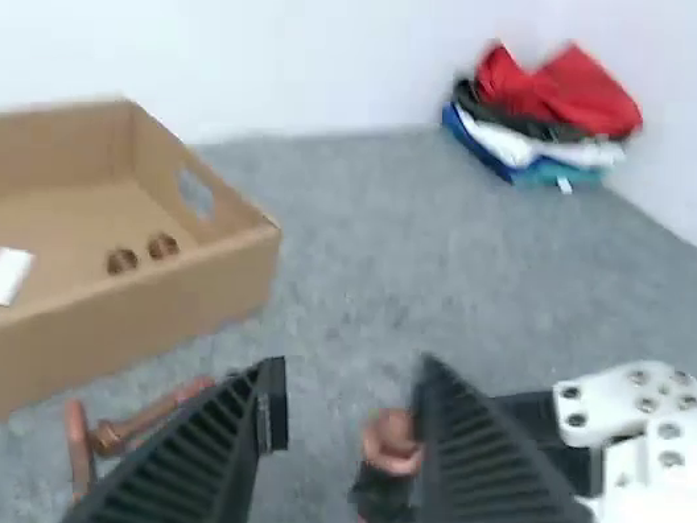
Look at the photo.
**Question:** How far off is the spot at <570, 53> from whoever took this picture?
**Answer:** Relative to the camera, the spot at <570, 53> sits at a depth of 74.1 cm.

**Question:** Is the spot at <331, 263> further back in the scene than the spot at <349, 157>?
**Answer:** No

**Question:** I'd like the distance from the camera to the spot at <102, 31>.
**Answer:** The distance between the lens and the spot at <102, 31> is 46.9 cm.

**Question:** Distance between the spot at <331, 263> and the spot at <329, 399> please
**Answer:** Measured point to point, the spot at <331, 263> and the spot at <329, 399> are 13.6 cm apart.

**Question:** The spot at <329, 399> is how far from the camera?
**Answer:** By my estimate, the spot at <329, 399> is 36.9 cm from the camera.

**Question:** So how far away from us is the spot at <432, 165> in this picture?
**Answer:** The spot at <432, 165> has a depth from the camera of 66.4 cm.

